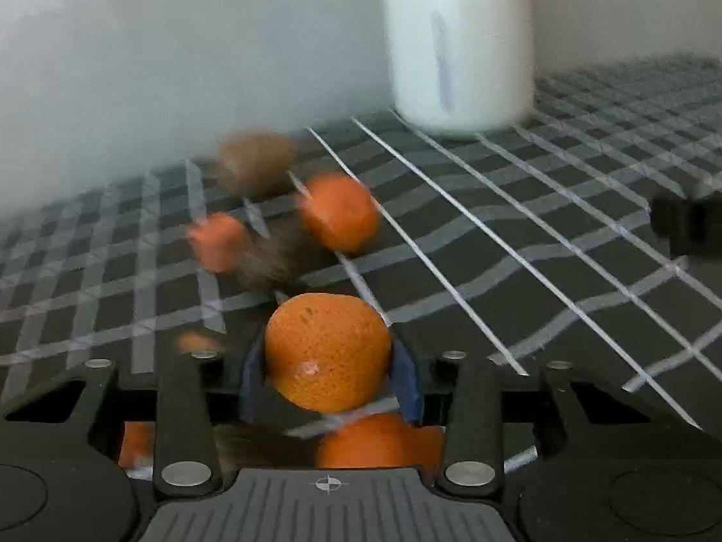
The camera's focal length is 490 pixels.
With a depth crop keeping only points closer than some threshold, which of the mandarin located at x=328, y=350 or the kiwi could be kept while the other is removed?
the mandarin

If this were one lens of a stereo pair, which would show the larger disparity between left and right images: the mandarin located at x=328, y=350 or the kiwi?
the mandarin

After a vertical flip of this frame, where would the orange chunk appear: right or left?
left

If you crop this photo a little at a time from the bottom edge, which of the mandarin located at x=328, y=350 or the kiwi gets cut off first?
the mandarin

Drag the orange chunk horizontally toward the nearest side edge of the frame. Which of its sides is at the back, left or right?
right

